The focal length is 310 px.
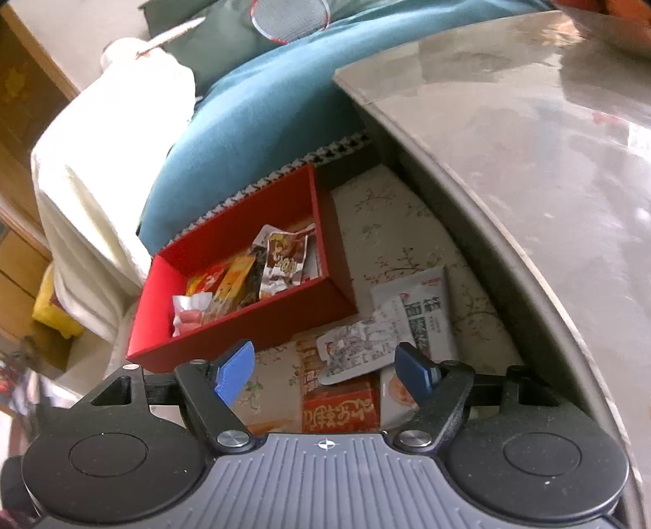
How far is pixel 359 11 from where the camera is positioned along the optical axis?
2.142 feet

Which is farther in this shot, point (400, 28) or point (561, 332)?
point (400, 28)

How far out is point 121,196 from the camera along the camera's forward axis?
38.8 cm

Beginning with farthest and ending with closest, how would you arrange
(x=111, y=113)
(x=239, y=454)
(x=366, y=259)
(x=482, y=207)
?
(x=111, y=113) → (x=366, y=259) → (x=482, y=207) → (x=239, y=454)

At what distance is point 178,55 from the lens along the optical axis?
2.187ft

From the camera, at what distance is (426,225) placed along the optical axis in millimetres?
306

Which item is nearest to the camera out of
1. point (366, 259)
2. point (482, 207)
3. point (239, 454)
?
point (239, 454)

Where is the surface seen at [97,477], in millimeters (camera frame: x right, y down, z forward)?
(-42, 38, 34)

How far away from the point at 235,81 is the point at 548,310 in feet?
2.446

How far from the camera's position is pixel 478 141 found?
145mm

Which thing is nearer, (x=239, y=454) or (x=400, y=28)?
(x=239, y=454)

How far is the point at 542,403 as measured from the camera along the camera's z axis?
65 millimetres

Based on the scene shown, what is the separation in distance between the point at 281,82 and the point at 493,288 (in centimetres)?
35.7

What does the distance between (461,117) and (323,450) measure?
7.55 inches

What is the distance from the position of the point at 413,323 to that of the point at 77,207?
0.478 m

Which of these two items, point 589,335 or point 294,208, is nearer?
point 589,335

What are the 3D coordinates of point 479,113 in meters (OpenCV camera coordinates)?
(0.096, -0.096, 0.160)

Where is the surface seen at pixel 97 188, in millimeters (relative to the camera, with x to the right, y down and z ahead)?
(-328, -113, 347)

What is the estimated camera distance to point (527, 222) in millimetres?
105

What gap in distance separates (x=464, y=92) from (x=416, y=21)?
27.0 cm

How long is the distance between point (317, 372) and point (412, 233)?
0.169m

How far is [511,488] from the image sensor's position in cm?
3.5

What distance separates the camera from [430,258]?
0.286 m
